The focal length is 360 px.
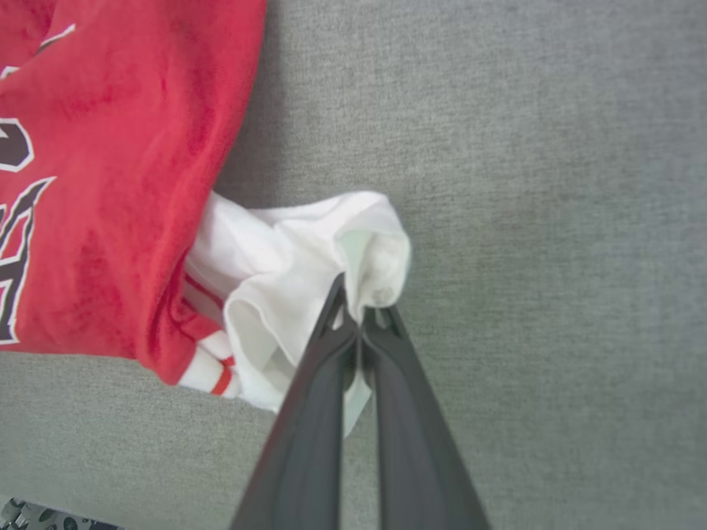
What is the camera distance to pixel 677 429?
118 mm

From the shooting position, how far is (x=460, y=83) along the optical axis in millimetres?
127

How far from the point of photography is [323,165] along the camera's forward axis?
0.452ft

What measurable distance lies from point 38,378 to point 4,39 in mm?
174

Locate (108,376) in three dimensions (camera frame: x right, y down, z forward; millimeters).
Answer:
(-117, 53, 170)

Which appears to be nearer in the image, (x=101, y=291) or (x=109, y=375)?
(x=101, y=291)

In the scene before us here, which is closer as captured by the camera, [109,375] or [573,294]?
[573,294]

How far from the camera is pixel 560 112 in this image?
120 mm

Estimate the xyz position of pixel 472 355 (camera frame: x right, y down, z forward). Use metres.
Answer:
(0.043, 0.033, 0.130)

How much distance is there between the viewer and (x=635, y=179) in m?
0.116

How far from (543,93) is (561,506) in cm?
14.8

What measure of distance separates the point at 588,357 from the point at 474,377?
39mm

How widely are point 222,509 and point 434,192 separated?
170 millimetres

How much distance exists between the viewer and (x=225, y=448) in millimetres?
158

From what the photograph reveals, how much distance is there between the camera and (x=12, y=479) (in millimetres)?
198

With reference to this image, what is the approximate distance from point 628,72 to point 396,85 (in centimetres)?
7.7

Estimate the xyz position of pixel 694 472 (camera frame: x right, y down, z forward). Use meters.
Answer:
(0.117, 0.072, 0.118)

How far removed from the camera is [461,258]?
12.9 centimetres

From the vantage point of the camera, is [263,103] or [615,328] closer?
[615,328]

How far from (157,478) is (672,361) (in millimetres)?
219

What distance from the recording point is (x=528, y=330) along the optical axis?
126 mm
